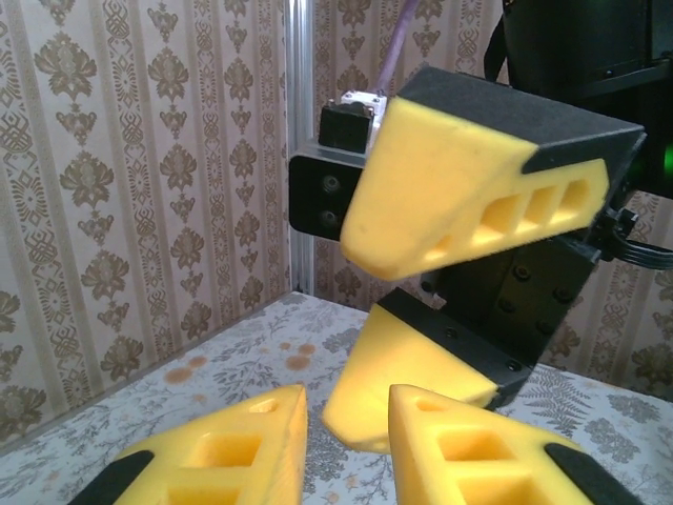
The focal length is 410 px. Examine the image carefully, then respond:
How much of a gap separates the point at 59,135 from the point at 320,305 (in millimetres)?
527

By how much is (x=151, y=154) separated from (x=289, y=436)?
2.049 feet

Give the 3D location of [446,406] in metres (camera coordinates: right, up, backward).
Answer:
(0.020, -0.028, -0.075)

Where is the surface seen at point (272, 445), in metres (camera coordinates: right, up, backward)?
(-0.010, -0.030, -0.064)

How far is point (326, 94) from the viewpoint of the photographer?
2.660ft

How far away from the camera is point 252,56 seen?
2.394 ft

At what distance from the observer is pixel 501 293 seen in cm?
15.6

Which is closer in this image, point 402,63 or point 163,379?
point 163,379

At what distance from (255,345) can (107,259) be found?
0.27 m

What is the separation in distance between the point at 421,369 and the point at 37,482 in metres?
0.51

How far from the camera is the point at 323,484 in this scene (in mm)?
444

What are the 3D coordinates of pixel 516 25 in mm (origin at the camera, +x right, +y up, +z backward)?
(78, 100, -179)

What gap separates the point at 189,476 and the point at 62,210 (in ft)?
1.88

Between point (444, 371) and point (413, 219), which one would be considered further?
point (444, 371)

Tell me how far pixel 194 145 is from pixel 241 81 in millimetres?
154

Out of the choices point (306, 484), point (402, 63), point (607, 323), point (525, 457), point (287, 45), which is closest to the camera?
point (525, 457)

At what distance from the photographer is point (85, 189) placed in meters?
0.53

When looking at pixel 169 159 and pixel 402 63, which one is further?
pixel 402 63

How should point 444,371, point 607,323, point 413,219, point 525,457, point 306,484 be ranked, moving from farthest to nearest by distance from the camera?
1. point 607,323
2. point 306,484
3. point 444,371
4. point 413,219
5. point 525,457

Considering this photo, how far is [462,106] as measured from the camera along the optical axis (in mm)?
87

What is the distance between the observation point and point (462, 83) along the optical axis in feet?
0.33

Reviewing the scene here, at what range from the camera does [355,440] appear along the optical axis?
4.86 inches

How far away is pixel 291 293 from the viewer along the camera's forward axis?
0.90 m
